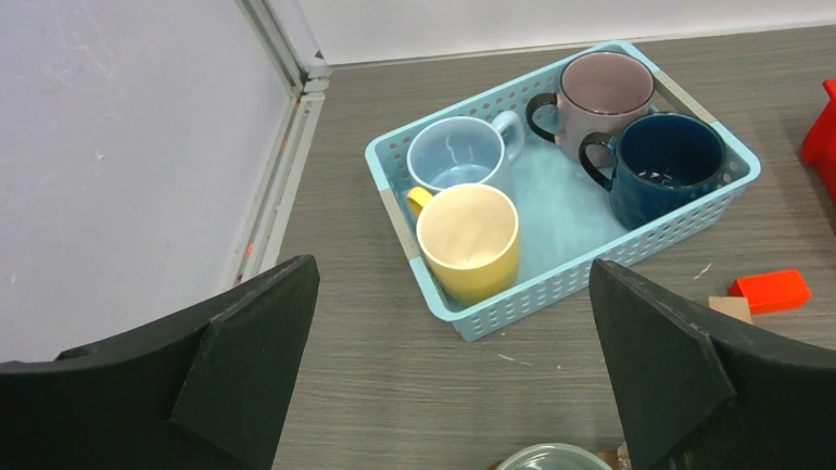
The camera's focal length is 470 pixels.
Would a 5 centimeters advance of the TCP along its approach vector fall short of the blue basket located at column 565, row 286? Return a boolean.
True
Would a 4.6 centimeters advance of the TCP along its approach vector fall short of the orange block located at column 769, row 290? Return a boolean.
True
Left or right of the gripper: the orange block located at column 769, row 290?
From what I can see, right.
